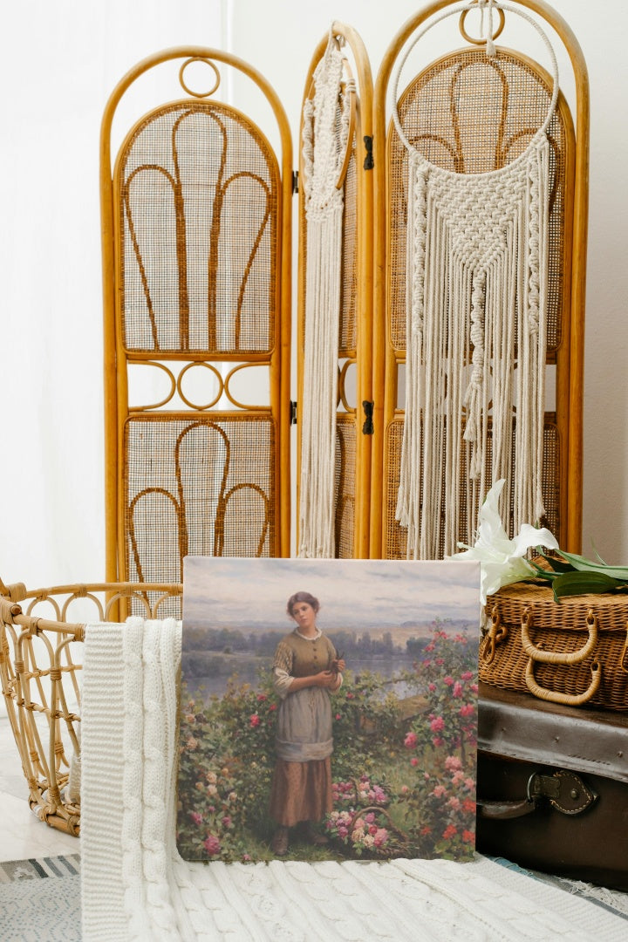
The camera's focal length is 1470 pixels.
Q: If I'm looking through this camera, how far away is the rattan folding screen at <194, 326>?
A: ~330 centimeters.
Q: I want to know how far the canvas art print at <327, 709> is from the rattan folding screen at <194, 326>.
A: ~127 centimeters.
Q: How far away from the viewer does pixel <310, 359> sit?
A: ~322 centimeters.
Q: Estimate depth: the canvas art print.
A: ~228 centimeters.
